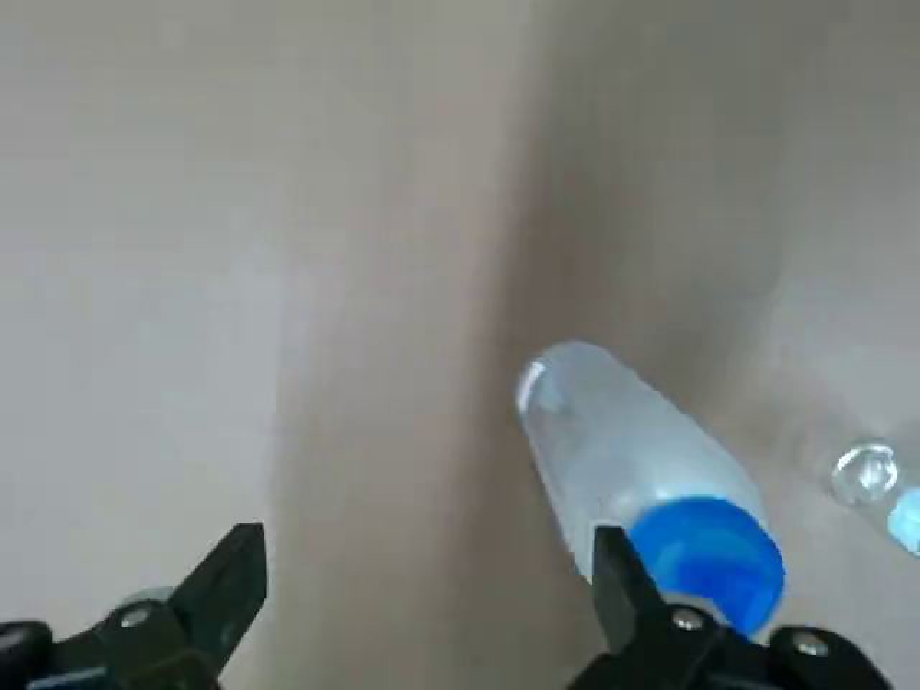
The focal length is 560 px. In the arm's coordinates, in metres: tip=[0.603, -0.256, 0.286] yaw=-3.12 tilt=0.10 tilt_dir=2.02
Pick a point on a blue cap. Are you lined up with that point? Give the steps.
Blue cap: at (700, 546)
Spot straight below the gripper: (441, 336)
Gap right in the image ≈ 0.092 m
Gap up in the image ≈ -0.026 m
Image right, in the arm's axes = (cos(yaw), sin(yaw)) = (cos(-3.12), sin(-3.12)) = (-1.000, -0.022)
Image up, in the arm's axes = (-sin(yaw), cos(yaw)) = (0.022, -1.000)
Move = gap right · image right + gap up · image up = 0.092 · (-1.000, -0.022) + (-0.026) · (0.022, -1.000) = (-0.093, 0.024) m
Target = tip + move = (0.603, -0.256) + (-0.093, 0.024) = (0.510, -0.232) m
Length of the move = √((-0.093)² + 0.024²) = 0.096 m
Lined up (within 0.02 m)? 0.096 ≥ 0.02, so no
